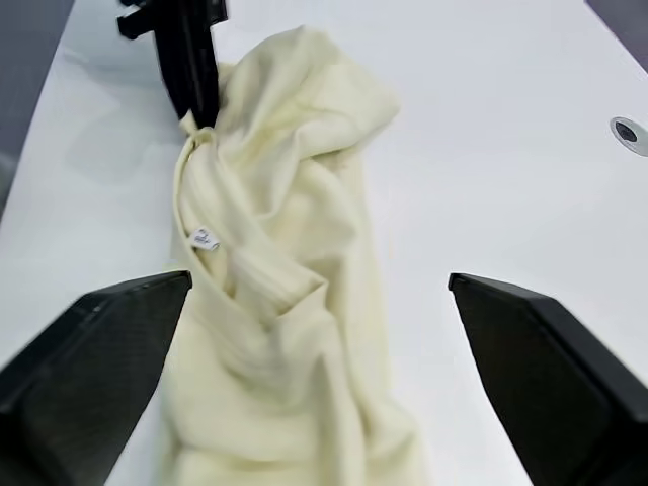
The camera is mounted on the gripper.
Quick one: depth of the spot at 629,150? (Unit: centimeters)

Looks like 28.0 centimeters.

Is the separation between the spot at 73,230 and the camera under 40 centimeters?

yes

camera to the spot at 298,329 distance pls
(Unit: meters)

0.150 meters or so.

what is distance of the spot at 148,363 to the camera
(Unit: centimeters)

Around 7.6 centimeters.

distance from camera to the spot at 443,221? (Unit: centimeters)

Depth: 22.4 centimeters.

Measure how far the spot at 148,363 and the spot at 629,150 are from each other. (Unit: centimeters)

Somewhere around 40.5 centimeters.

